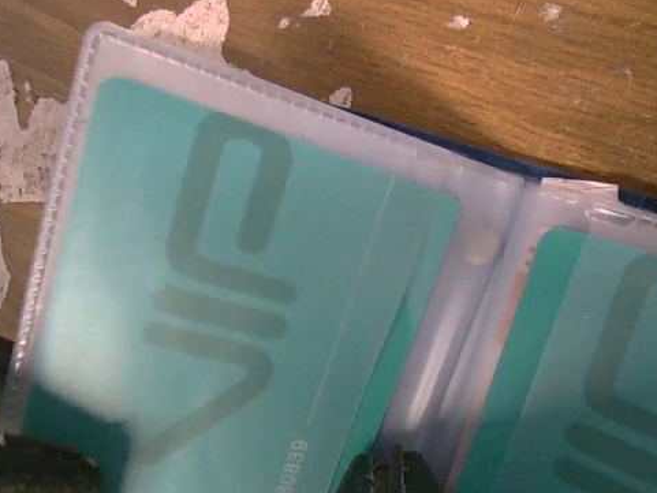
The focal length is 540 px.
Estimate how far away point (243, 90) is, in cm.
8.5
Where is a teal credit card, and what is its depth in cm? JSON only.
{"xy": [239, 269], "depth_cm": 8.5}
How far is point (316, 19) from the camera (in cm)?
10.1
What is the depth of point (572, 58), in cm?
8.7
